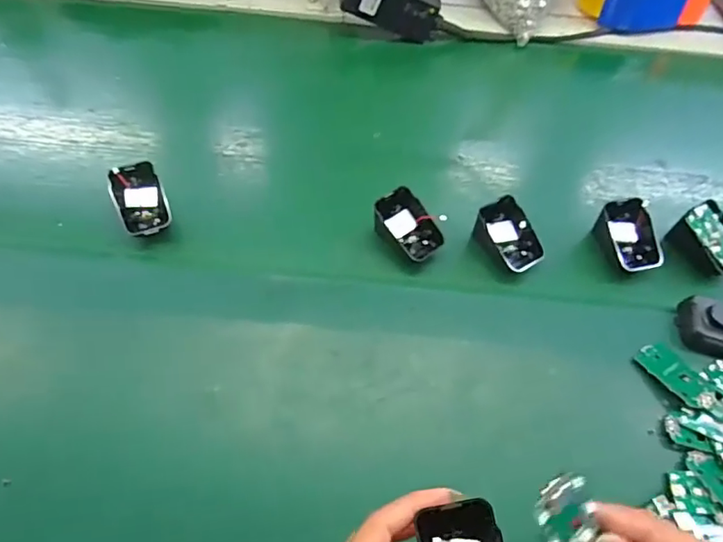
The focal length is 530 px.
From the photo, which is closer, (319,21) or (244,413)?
(244,413)

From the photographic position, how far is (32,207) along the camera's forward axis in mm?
515

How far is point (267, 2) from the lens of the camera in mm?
727

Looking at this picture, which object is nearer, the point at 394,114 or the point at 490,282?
the point at 490,282

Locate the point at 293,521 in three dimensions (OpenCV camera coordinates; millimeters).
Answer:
(-52, 193, 388)

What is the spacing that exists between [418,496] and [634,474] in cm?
23.1

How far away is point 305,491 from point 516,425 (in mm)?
178

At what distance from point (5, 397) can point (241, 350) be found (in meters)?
0.18

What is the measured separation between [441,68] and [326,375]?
0.48 meters

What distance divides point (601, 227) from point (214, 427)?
0.40 metres

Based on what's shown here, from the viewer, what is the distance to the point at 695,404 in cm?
42.6

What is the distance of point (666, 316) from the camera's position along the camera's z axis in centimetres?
48.5

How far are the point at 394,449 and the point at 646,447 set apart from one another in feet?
0.67

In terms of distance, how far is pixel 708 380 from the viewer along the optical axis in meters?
0.45

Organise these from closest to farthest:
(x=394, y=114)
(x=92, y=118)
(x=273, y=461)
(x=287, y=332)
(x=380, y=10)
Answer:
(x=273, y=461)
(x=287, y=332)
(x=92, y=118)
(x=380, y=10)
(x=394, y=114)

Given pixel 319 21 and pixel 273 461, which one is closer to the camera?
pixel 273 461

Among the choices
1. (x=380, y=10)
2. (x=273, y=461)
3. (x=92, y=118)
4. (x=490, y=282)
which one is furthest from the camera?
(x=380, y=10)

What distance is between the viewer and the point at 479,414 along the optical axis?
427 mm

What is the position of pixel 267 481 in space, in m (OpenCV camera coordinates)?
(-0.074, 0.166, 0.399)

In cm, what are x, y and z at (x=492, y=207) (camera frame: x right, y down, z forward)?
(12.2, -5.8, 50.1)

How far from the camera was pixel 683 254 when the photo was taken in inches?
20.56

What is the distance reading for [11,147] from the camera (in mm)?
554

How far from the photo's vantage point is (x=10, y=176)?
20.89 inches
